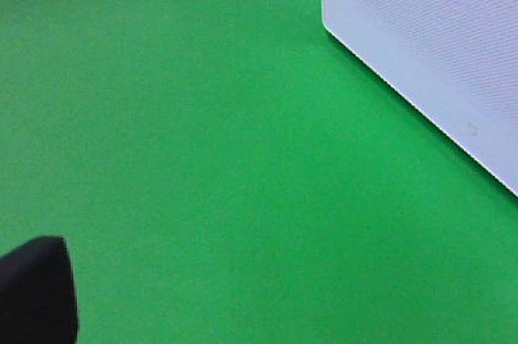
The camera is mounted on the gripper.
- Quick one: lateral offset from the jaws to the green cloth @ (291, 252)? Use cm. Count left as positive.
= 2.4
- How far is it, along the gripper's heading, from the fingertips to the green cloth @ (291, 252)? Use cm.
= 25.9
